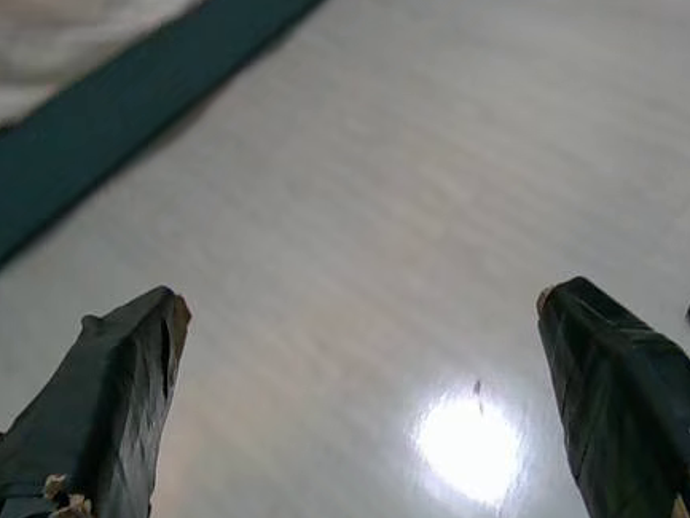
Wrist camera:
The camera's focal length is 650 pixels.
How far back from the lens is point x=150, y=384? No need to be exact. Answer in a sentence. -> From the viewpoint of this photo, point x=150, y=384 is 0.09 m away.
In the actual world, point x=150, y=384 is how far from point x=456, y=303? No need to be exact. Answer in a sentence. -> Measured point to point, point x=150, y=384 and point x=456, y=303 are 0.77 m apart.
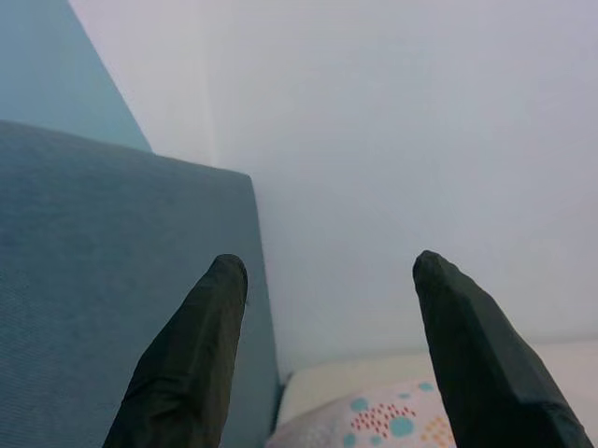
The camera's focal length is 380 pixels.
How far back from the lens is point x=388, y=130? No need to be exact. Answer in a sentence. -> From the viewpoint of this photo, point x=388, y=130 is 0.80 m away.
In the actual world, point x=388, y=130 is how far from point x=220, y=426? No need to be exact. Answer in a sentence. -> Measured point to point, point x=388, y=130 and point x=220, y=426 are 0.79 m apart.
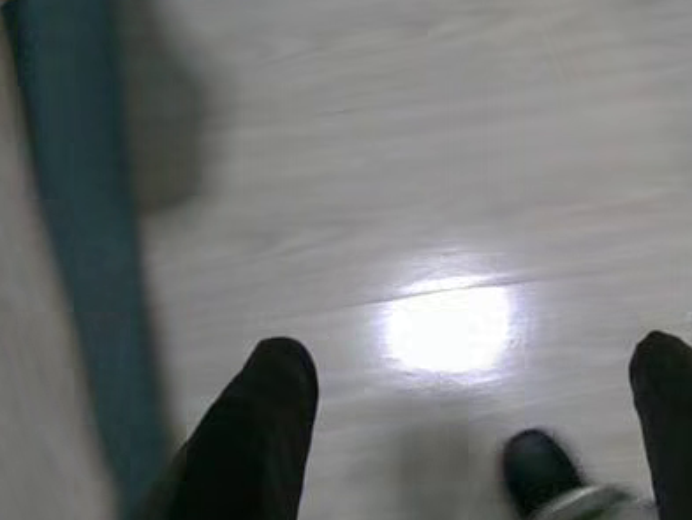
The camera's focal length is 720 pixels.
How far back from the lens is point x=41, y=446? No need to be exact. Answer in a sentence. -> From the viewpoint of this photo, point x=41, y=446 is 0.35 m away.
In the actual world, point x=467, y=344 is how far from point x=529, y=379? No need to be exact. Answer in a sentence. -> Measured point to point, point x=467, y=344 and point x=529, y=379 are 0.06 m apart.
